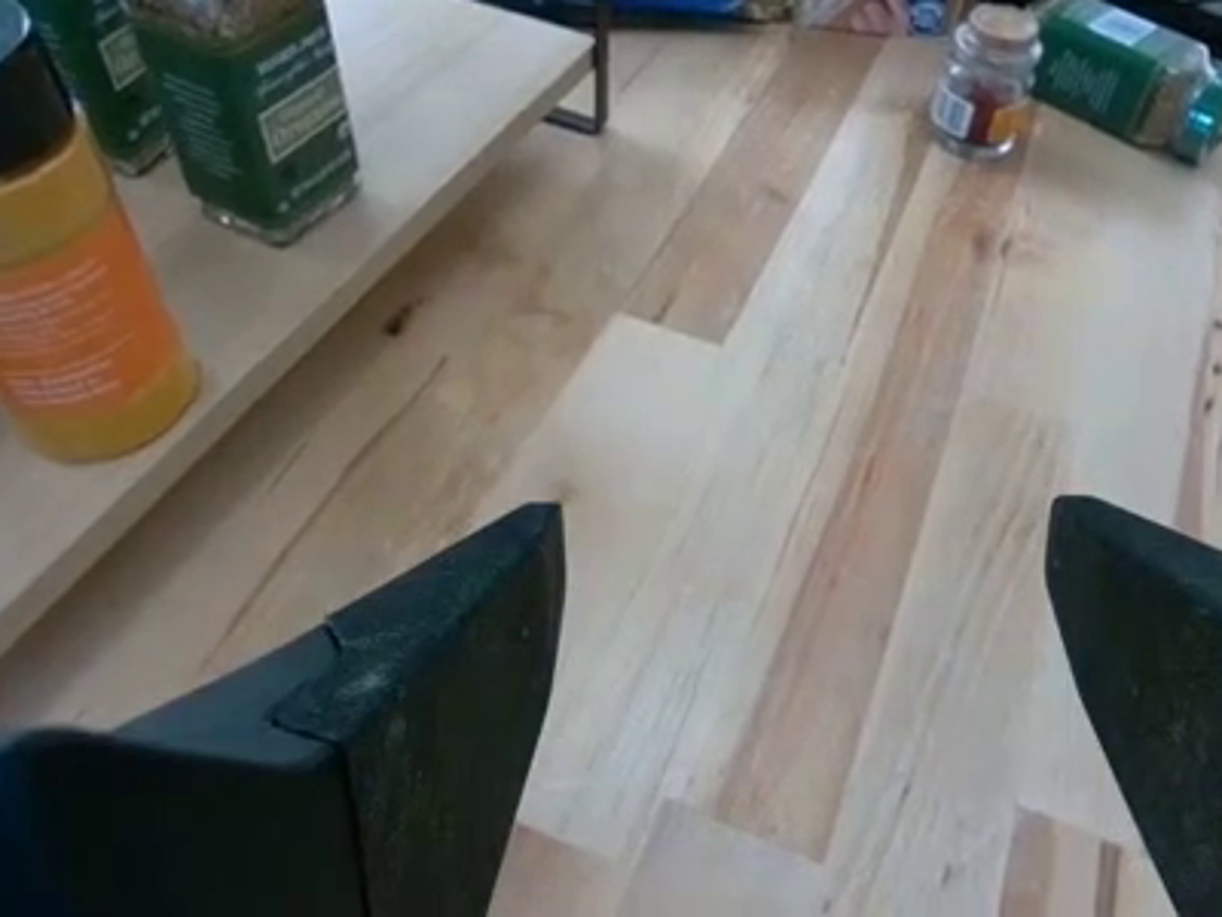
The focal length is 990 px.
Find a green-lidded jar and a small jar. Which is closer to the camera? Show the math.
Green-lidded jar: pixel (227, 16), depth ~ 26.7 cm
Small jar: pixel (982, 102), depth ~ 44.7 cm
Compare the depths: 26.7 < 44.7
Answer: green-lidded jar
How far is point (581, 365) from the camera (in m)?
0.359
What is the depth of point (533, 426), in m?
0.339
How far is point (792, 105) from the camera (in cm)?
48.5
